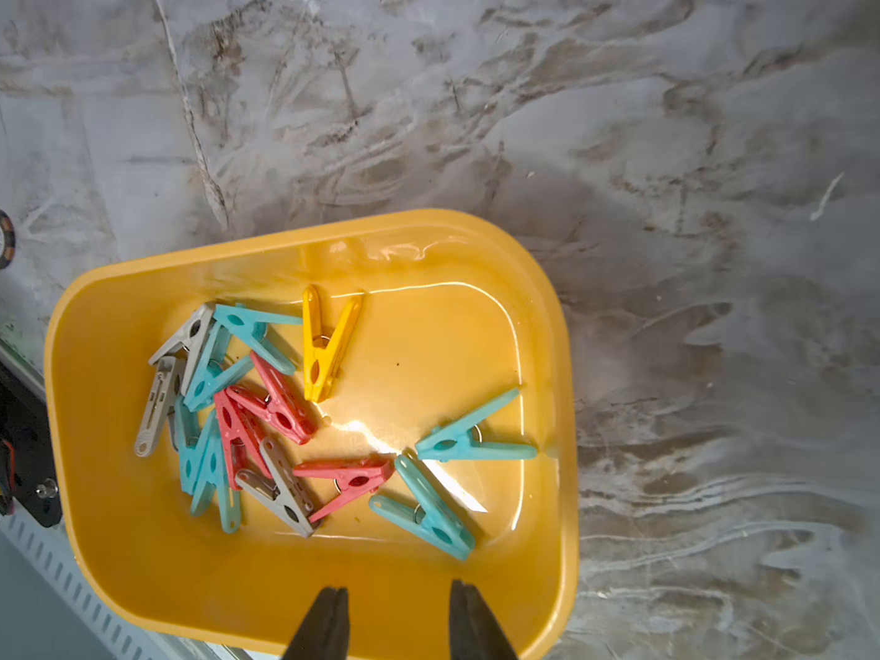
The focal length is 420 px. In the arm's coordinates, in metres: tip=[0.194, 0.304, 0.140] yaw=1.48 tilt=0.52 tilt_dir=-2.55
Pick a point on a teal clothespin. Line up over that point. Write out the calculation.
Teal clothespin: at (452, 443)
Going straight down, the gripper lands at: (485, 461)
Gap right in the picture ≈ -0.015 m
Gap up in the picture ≈ 0.010 m
Picture right, in the arm's axes = (cos(yaw), sin(yaw)) = (cos(1.48), sin(1.48)) = (0.091, 0.996)
Picture up, in the arm's axes = (-sin(yaw), cos(yaw)) = (-0.996, 0.091)
Move = gap right × picture right + gap up × picture up = -0.015 × (0.091, 0.996) + 0.010 × (-0.996, 0.091) = (-0.011, -0.014) m
New position = tip + move = (0.194, 0.304) + (-0.011, -0.014) = (0.183, 0.290) m
Distance to move = √((-0.011)² + (-0.014)²) = 0.018 m
Lined up already (within 0.02 m)? 0.018 < 0.02, so yes
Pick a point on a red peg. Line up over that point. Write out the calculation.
Red peg: at (361, 476)
Going straight down, the gripper lands at: (485, 461)
Gap right in the picture ≈ -0.064 m
Gap up in the picture ≈ -0.011 m
Picture right, in the arm's axes = (cos(yaw), sin(yaw)) = (cos(1.48), sin(1.48)) = (0.091, 0.996)
Picture up, in the arm's axes = (-sin(yaw), cos(yaw)) = (-0.996, 0.091)
Move = gap right × picture right + gap up × picture up = -0.064 × (0.091, 0.996) + (-0.011) × (-0.996, 0.091) = (0.005, -0.065) m
New position = tip + move = (0.194, 0.304) + (0.005, -0.065) = (0.199, 0.239) m
Distance to move = √(0.005² + (-0.065)²) = 0.065 m
Lined up already (within 0.02 m)? 0.065 ≥ 0.02, so no
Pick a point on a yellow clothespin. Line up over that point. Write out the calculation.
Yellow clothespin: at (324, 350)
Going straight down, the gripper lands at: (485, 461)
Gap right in the picture ≈ -0.081 m
Gap up in the picture ≈ 0.052 m
Picture right, in the arm's axes = (cos(yaw), sin(yaw)) = (cos(1.48), sin(1.48)) = (0.091, 0.996)
Picture up, in the arm's axes = (-sin(yaw), cos(yaw)) = (-0.996, 0.091)
Move = gap right × picture right + gap up × picture up = -0.081 × (0.091, 0.996) + 0.052 × (-0.996, 0.091) = (-0.059, -0.076) m
New position = tip + move = (0.194, 0.304) + (-0.059, -0.076) = (0.135, 0.228) m
Distance to move = √((-0.059)² + (-0.076)²) = 0.096 m
Lined up already (within 0.02 m)? 0.096 ≥ 0.02, so no
